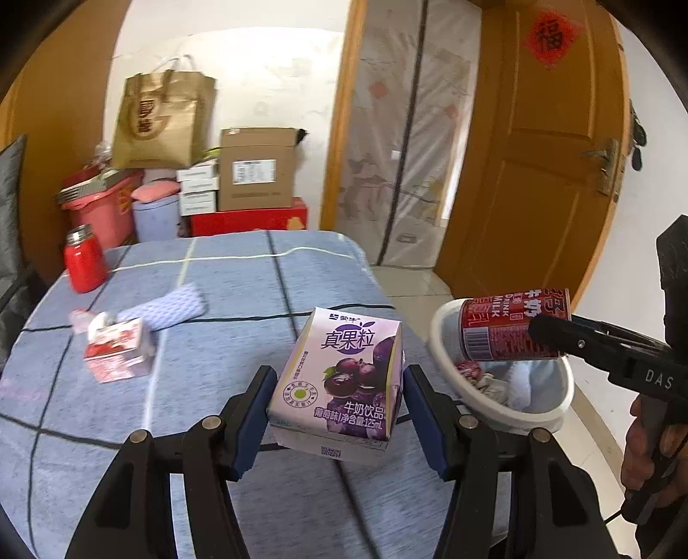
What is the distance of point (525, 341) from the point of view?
14.1cm

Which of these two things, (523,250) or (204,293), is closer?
(204,293)

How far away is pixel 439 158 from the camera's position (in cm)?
125.9

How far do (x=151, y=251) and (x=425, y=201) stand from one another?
1.394m

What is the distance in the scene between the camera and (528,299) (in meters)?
0.148

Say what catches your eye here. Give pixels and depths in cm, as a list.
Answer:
- white foam sleeve (171, 303): 25.9 cm
- white trash bin (447, 370): 26.9 cm
- paper bag (163, 120): 48.2 cm
- red strawberry milk carton (118, 352): 17.9 cm
- wooden door (537, 149): 68.1 cm
- can (511, 326): 15.0 cm

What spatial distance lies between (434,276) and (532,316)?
5.127 feet

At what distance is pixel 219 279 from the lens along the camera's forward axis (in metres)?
0.362

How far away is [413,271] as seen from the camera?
163.1cm

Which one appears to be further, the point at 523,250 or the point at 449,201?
the point at 449,201

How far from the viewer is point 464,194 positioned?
4.227 feet

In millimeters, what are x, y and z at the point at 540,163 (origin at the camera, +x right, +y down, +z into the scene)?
(750, -516, 679)

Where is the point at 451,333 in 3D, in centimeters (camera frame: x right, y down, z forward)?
(17.7, 5.3, 39.6)

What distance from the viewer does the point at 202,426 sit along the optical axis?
7.1 centimetres

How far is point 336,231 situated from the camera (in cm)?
139.9

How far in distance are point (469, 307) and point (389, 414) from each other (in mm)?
120

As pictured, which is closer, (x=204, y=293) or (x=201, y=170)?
(x=204, y=293)

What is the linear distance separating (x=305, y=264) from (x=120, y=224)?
2.304ft
